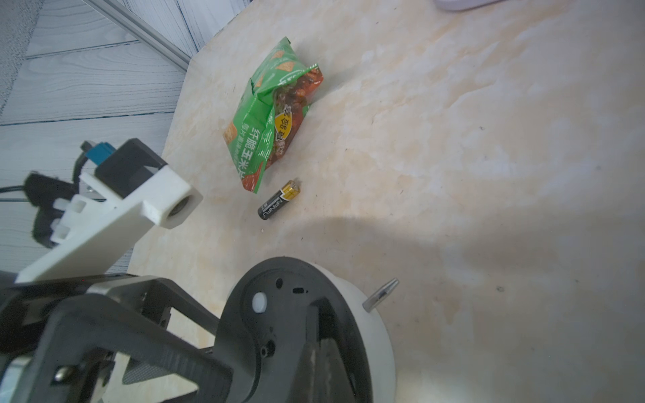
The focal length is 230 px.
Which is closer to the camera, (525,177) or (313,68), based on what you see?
(525,177)

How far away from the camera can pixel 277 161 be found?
246mm

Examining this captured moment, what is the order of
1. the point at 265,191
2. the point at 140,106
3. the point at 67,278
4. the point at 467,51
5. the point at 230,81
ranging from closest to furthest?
the point at 67,278
the point at 467,51
the point at 265,191
the point at 230,81
the point at 140,106

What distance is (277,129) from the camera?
210mm

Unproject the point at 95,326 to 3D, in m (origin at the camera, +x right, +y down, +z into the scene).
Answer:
(-0.089, 0.041, 0.090)

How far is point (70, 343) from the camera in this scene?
8.6 centimetres

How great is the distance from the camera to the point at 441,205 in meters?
0.137

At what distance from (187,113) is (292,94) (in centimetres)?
39.5

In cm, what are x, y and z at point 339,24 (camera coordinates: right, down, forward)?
(2.1, -18.9, 24.1)

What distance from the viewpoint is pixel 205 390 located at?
107 mm

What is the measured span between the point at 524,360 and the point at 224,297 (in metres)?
0.246

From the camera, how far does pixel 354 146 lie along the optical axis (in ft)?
0.617

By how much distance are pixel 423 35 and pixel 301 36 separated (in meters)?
0.167

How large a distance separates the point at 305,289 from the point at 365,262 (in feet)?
0.177

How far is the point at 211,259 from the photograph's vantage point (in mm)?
283

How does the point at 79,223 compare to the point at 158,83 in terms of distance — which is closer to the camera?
the point at 79,223

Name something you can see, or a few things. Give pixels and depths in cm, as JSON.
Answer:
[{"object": "green snack packet", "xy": [275, 115], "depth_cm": 19.8}, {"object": "bench", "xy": [489, 174], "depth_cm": 12.6}]

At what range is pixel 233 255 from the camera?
25.6cm
